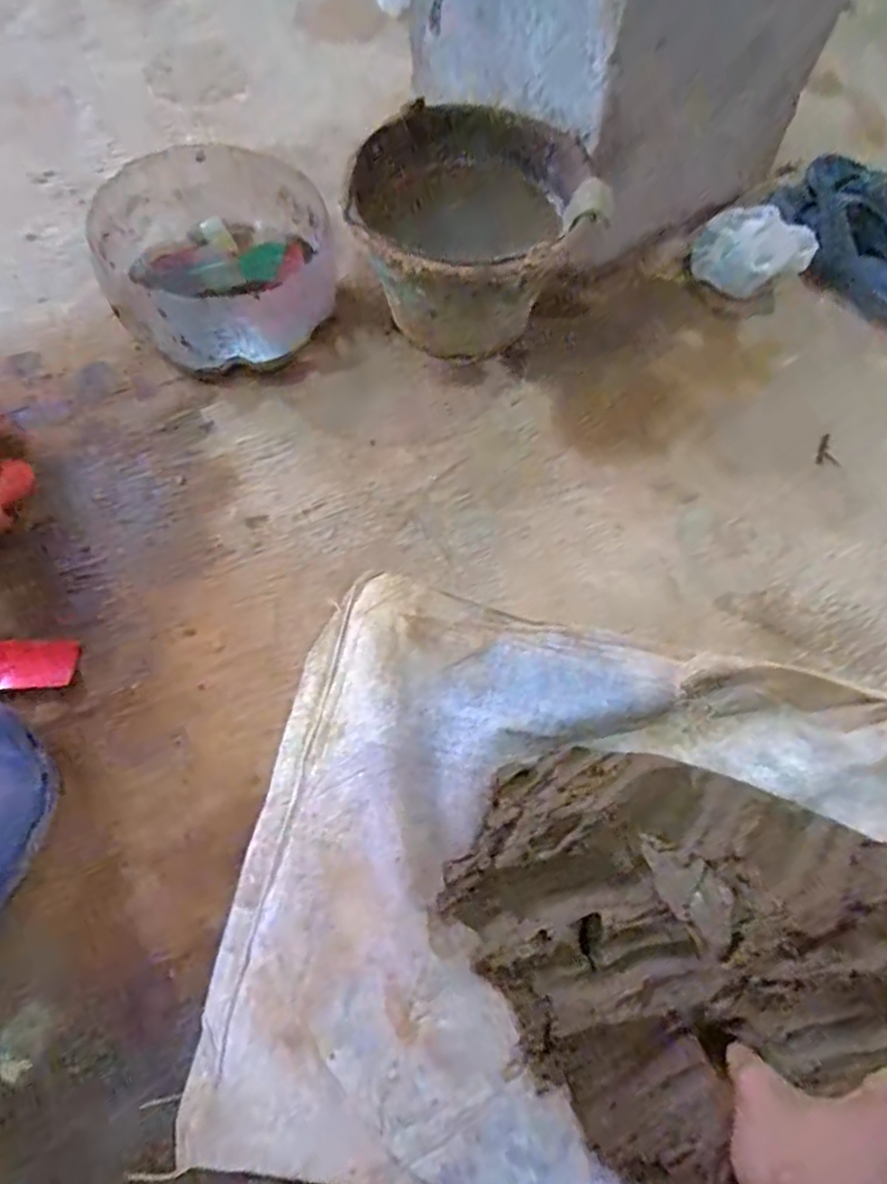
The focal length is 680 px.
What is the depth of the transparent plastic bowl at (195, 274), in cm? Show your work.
Endpoints: (91, 259), (336, 259)
Real size ≈ 27.2 cm
Size in the image = 336 − 91 = 245 px
Distance from the camera = focal length × real size ÷ size in the image = 680 × 27.2 ÷ 245 = 75.5 cm
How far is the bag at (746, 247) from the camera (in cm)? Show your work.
Endpoints: (690, 248), (818, 248)
Real size ≈ 15.6 cm
Size in the image = 818 − 690 = 128 px
Distance from the camera = focal length × real size ÷ size in the image = 680 × 15.6 ÷ 128 = 82.9 cm
